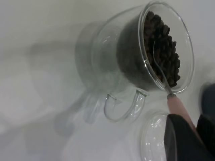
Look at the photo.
How far does the camera sit from the beans seen at (x=161, y=46)? 211 millimetres
Of pixel (x=61, y=16) and pixel (x=168, y=89), which has the smaller depth? pixel (x=168, y=89)
From where this photo was taken, how far away is pixel (x=174, y=49)? 223 millimetres
Distance from camera to pixel (x=198, y=72): does it exceed 800 millimetres? Answer yes or no. no
Check which of pixel (x=111, y=58) and pixel (x=207, y=80) is farther from the camera. pixel (x=207, y=80)
how far away is pixel (x=168, y=89) from the beans seen at (x=161, y=46) 53 millimetres
Please compute the straight-line distance between pixel (x=207, y=80) and pixel (x=111, y=58). 265 millimetres
